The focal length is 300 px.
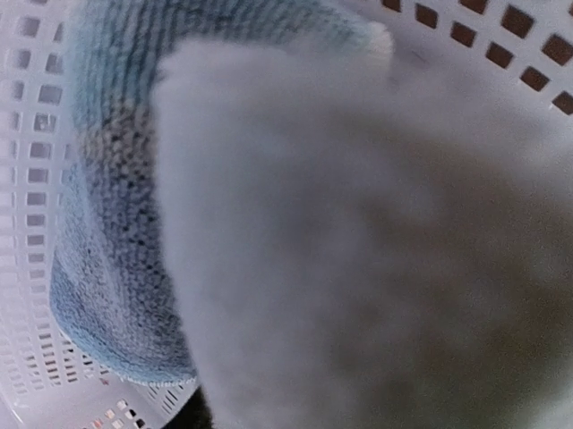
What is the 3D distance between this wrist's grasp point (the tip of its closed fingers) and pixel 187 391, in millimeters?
105

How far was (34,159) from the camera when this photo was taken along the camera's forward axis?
0.265 ft

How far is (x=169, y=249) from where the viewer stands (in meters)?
0.059

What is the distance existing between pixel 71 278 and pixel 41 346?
99mm

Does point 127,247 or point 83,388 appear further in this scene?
point 83,388

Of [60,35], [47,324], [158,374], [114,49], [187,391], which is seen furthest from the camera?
[187,391]

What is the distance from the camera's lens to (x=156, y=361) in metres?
0.081

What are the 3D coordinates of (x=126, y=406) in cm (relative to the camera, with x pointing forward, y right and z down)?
(17.9, -12.8, 15.1)

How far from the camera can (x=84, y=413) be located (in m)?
0.158

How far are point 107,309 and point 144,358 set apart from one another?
20 millimetres

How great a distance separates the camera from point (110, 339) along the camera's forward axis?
8.0 centimetres

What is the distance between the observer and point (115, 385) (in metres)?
0.185

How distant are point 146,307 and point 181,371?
0.032 meters

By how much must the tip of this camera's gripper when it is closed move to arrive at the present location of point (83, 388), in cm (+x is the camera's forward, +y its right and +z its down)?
(7.2, -15.7, 7.7)

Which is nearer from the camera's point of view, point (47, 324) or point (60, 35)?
point (60, 35)

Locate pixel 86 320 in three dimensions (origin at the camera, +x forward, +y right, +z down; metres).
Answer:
(0.082, -0.069, 0.036)

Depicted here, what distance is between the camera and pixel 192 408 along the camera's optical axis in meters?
0.063

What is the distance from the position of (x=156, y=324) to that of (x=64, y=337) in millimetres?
121

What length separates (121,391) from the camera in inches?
7.29

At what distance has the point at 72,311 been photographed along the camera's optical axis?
83mm

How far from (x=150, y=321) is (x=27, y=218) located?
0.075 metres

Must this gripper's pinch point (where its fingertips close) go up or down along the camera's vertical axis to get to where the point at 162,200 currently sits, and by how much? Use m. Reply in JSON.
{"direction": "up", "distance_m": 0.057}

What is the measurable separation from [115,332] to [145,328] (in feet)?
0.051

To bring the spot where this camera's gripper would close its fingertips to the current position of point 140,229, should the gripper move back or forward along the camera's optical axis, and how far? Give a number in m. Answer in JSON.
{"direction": "back", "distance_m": 0.035}

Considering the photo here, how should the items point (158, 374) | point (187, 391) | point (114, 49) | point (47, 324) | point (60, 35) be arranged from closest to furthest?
point (114, 49), point (60, 35), point (158, 374), point (47, 324), point (187, 391)

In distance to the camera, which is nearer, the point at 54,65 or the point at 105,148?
the point at 105,148

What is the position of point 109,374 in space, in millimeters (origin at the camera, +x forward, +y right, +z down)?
(179, -138, 123)
